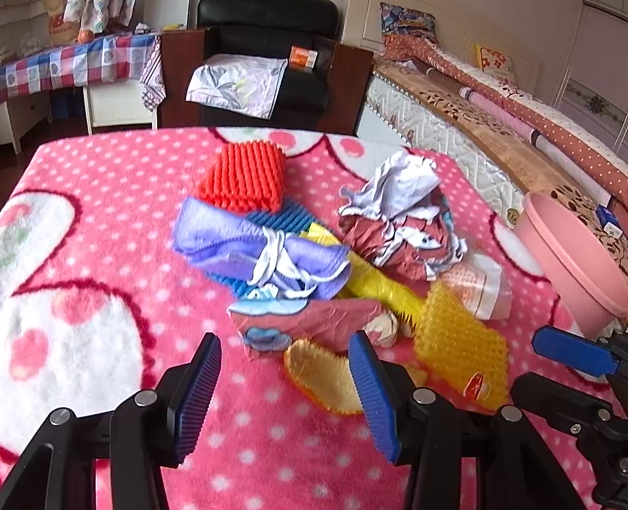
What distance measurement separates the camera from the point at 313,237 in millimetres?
181

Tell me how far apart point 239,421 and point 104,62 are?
1.462m

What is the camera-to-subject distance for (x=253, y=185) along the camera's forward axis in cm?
21.3

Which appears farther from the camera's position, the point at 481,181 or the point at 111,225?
the point at 481,181

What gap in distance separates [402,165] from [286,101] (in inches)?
47.88

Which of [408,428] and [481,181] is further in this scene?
[481,181]

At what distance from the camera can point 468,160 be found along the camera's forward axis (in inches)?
29.28

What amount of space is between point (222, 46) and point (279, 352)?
1.684m

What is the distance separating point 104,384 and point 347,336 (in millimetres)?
124

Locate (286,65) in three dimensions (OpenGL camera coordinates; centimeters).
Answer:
(-11.2, 90.5, -125.9)

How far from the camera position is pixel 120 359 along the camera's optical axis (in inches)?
4.90

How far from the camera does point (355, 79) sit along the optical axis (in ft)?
3.954

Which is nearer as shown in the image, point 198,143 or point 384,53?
point 198,143

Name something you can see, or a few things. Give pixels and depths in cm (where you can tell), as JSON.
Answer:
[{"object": "crumpled purple wrapper", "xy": [255, 253], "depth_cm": 14.8}, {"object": "red ribbed foam net", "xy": [245, 176]}, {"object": "pink dotted blanket", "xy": [91, 333], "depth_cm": 12.8}, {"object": "trash", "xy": [330, 263], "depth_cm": 14.1}, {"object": "pink wrapper", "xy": [315, 320], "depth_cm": 14.3}]

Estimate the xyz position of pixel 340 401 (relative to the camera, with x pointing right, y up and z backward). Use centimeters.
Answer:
(1.4, -6.9, -13.3)

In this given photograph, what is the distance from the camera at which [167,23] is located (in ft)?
4.154

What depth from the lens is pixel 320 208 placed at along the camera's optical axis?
0.825ft

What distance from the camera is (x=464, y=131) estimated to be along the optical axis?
2.412 ft
